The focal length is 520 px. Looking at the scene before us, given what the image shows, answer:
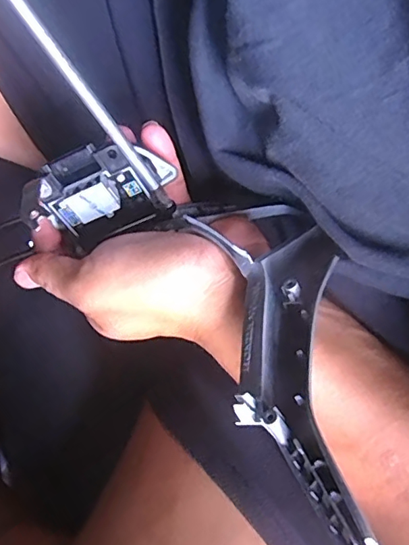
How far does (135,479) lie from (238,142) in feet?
0.637

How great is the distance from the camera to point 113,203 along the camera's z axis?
267mm

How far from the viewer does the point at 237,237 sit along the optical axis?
262mm

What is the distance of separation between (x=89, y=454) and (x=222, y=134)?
227 mm

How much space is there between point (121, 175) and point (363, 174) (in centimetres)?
11.9

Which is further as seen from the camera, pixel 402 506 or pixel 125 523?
pixel 125 523

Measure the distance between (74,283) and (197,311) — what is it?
0.063 metres

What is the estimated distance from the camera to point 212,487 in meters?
0.244

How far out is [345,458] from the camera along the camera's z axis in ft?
0.709

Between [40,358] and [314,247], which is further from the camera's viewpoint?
[40,358]

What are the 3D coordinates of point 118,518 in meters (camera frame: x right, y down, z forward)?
(-0.045, 0.129, 0.266)

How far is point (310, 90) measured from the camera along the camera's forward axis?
0.735 ft

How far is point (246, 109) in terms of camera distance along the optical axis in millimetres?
288

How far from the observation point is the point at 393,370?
0.233 metres

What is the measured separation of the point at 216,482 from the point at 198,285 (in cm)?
9.6

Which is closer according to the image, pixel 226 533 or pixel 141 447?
pixel 226 533

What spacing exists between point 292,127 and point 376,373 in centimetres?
12.1

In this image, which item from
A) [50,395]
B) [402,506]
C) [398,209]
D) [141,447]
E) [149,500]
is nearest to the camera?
[402,506]

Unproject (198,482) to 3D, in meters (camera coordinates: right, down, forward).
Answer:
(-0.003, 0.102, 0.248)

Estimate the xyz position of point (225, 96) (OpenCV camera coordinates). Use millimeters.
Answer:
(12, -99, 295)

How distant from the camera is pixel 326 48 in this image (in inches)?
8.78

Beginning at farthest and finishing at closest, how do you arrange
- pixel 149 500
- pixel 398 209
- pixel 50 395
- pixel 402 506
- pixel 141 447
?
pixel 50 395, pixel 141 447, pixel 149 500, pixel 398 209, pixel 402 506

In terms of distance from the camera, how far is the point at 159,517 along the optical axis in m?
0.248
